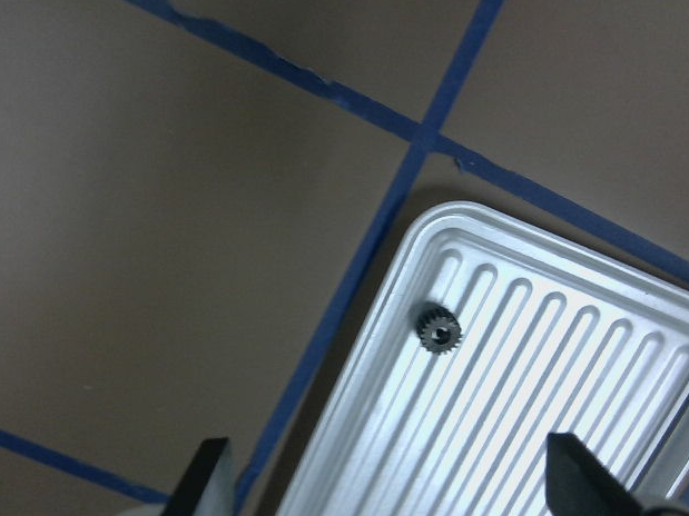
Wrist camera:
[request] Find the ribbed silvery tray and give the pixel.
[reply] (x=512, y=439)
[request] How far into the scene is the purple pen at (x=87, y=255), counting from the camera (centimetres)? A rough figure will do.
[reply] I'd need a view that shows the purple pen, and this one doesn't.
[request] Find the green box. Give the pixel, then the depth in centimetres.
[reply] I can't find the green box in this picture.
